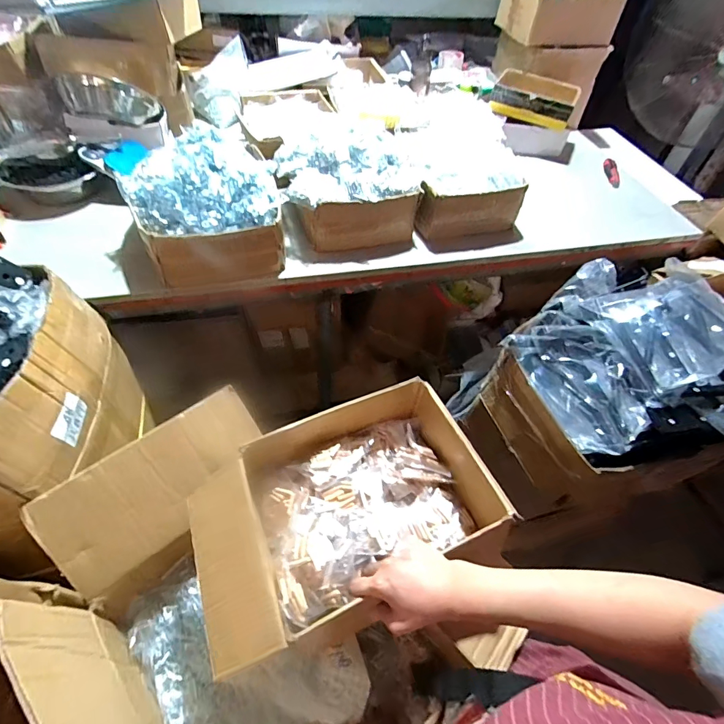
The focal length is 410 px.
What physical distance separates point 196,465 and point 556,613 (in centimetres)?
51.0

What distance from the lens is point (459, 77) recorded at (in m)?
1.342

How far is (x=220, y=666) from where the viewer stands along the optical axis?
1.560ft

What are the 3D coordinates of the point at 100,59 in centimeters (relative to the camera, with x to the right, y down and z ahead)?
(-67.3, -78.0, 105.7)

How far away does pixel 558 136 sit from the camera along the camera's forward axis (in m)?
1.251

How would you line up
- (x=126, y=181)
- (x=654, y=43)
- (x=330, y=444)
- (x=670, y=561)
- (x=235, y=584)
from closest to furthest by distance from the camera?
(x=235, y=584) → (x=330, y=444) → (x=126, y=181) → (x=670, y=561) → (x=654, y=43)

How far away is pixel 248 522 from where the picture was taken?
51.9 centimetres

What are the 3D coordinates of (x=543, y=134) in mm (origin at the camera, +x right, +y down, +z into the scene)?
(557, -697, 1258)

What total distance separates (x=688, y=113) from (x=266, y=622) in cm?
223.0

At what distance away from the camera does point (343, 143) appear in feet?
2.965

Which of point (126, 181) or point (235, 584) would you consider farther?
point (126, 181)

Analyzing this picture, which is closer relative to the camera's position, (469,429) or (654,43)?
(469,429)

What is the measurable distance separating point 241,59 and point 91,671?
5.000 ft

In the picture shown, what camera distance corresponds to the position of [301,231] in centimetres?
104.7

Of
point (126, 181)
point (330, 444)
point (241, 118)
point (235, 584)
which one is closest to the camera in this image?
point (235, 584)

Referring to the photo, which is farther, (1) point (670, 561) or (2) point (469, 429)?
(1) point (670, 561)

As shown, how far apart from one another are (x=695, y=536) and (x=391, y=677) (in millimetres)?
1379

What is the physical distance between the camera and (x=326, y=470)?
61.3 cm

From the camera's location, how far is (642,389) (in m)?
0.783

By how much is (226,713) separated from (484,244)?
1.077m

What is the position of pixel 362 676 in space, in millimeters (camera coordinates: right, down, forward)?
(0, 463, 604)

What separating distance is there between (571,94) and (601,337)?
0.881m

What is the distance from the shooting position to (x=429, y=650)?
0.624 metres
